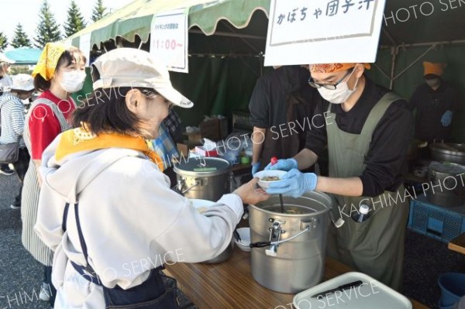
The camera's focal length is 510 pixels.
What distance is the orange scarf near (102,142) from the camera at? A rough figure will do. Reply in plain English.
Looking through the camera, the orange scarf near (102,142) is about 155 centimetres away.

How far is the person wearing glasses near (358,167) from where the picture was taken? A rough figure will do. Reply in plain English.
In camera coordinates, the person wearing glasses near (358,167) has a depth of 215 centimetres.

